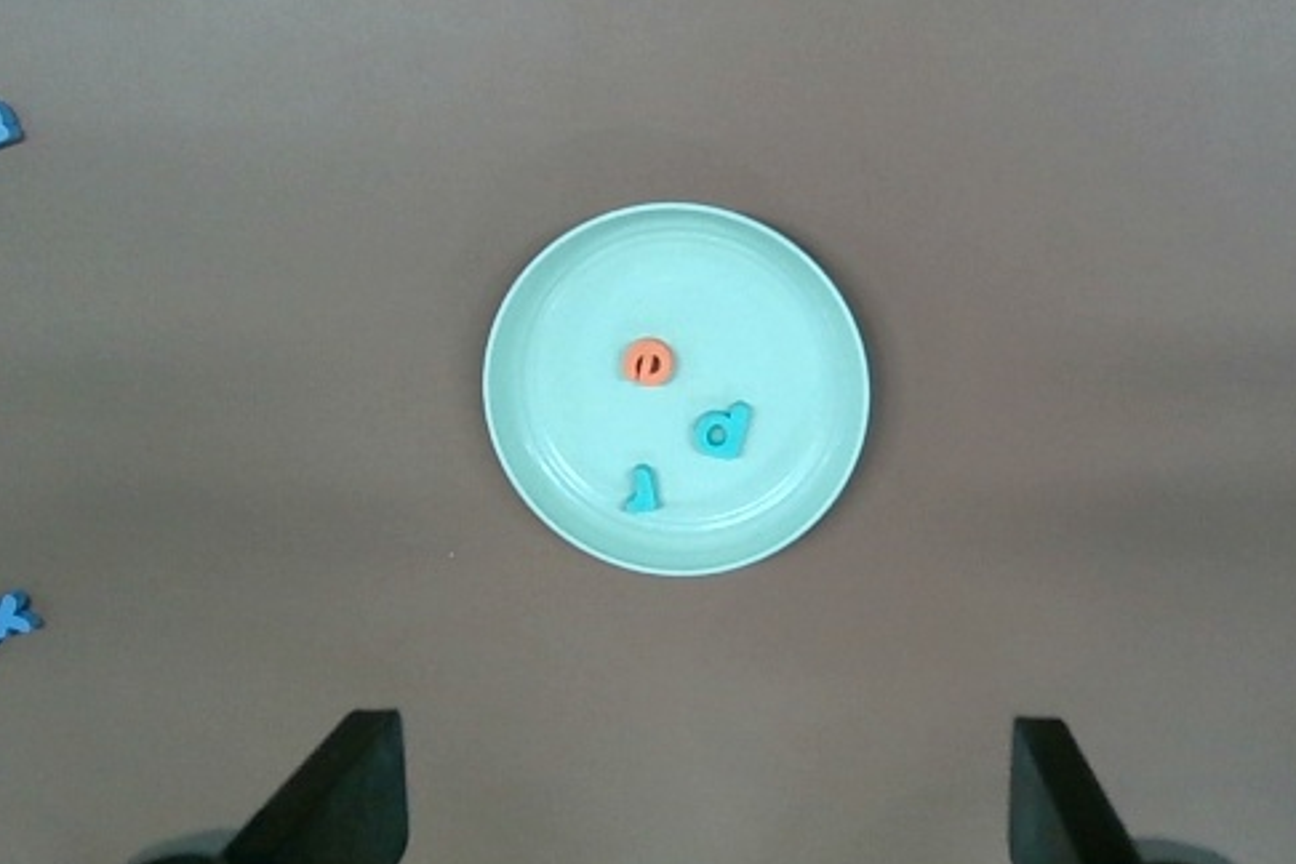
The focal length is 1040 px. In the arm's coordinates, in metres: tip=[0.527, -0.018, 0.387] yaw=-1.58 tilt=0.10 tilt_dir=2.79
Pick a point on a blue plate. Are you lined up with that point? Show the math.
Blue plate: at (700, 473)
Going straight down, the gripper lands at: (782, 321)
Offset right in the image ≈ -0.046 m
Offset up in the image ≈ -0.083 m
Image right, in the arm's axes = (cos(yaw), sin(yaw)) = (cos(-1.58), sin(-1.58)) = (-0.009, -1.000)
Image up, in the arm's axes = (-sin(yaw), cos(yaw)) = (1.000, -0.009)
Move = offset right × image right + offset up × image up = -0.046 × (-0.009, -1.000) + (-0.083) × (1.000, -0.009) = (-0.083, 0.047) m
New position = tip + move = (0.527, -0.018) + (-0.083, 0.047) = (0.444, 0.029) m
Length of the move = √((-0.083)² + 0.047²) = 0.095 m
Lined up (within 0.02 m)? 0.095 ≥ 0.02, so no
